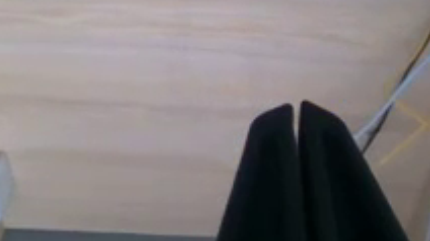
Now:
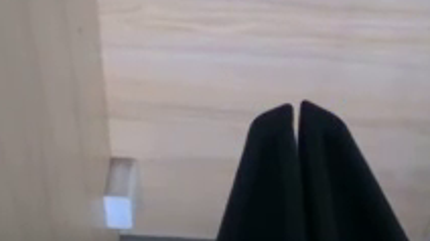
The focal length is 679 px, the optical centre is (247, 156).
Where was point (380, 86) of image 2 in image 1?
[229, 75]
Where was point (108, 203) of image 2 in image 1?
out of view
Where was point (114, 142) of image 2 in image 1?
out of view
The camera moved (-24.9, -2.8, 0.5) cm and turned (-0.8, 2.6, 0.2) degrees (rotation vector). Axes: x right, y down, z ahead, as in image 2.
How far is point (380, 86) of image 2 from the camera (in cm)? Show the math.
Match in image 1: (229, 75)
Lens distortion: small
With the camera's turn undone = (229, 75) rotated by (0.8, -2.6, -0.2) degrees = (198, 65)
Shift in x = 198 − 380 = -182 px
Pixels from centre = 198 − 247 = -49 px
Depth = (focal length × move right − pixels from centre × move ahead) / shift = (679 × (-24.9) − (-49) × 0.5) / (-182) = (-16907.1 − (-24.5)) / (-182) = -16882.6 / (-182) = 92.8 cm
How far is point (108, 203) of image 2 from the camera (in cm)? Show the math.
Match in image 1: out of view, so can't triangulate
Depth by eye ≈ 96.4 cm
